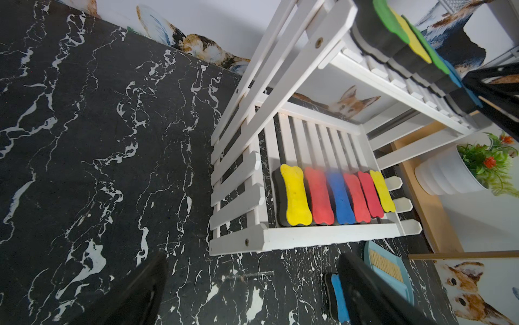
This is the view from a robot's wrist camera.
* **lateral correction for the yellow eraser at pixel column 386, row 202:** 21.9 cm to the right
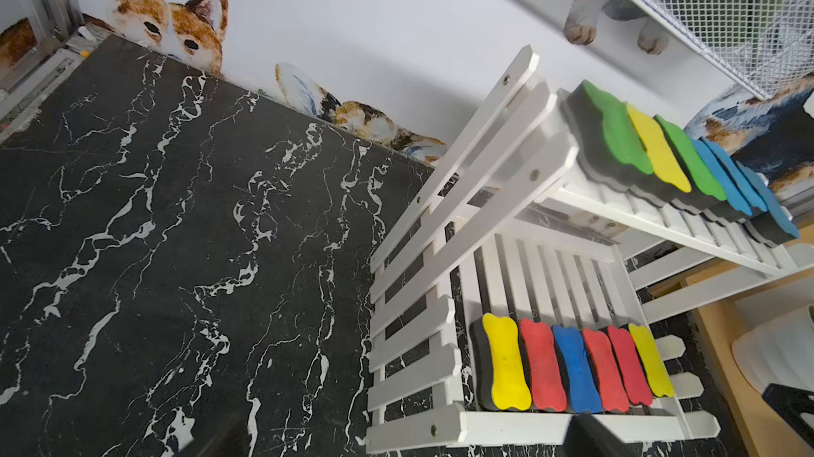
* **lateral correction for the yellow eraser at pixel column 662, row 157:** 15.7 cm to the right
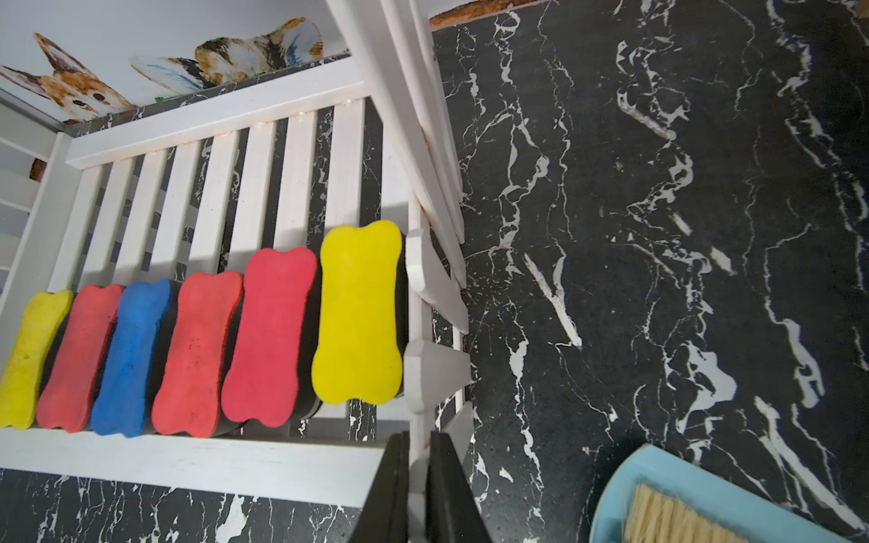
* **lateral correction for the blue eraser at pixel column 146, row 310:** 14.3 cm to the left
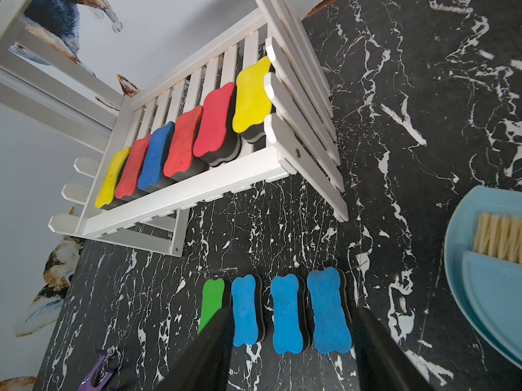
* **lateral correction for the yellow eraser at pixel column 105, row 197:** 21.4 cm to the left
